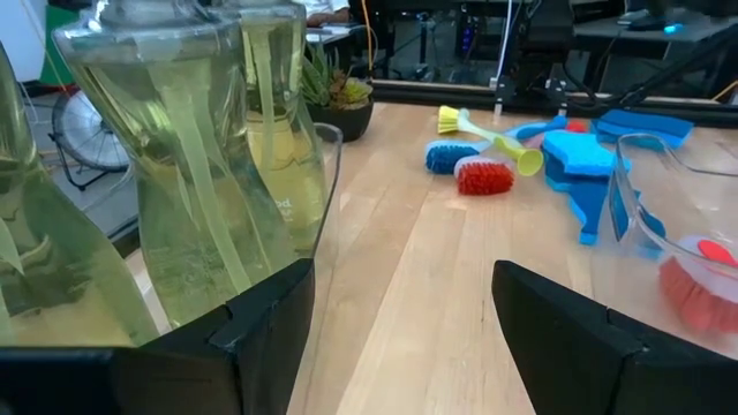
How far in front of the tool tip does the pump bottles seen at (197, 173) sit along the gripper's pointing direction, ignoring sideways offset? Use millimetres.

The approach depth from the fingertips to the pump bottles seen at (197, 173) is about 60 millimetres.

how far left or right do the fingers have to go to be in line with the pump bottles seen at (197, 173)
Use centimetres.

Relative to the jaws, the side-to-side position of the pump bottles seen at (197, 173) is 8.6 centimetres left.

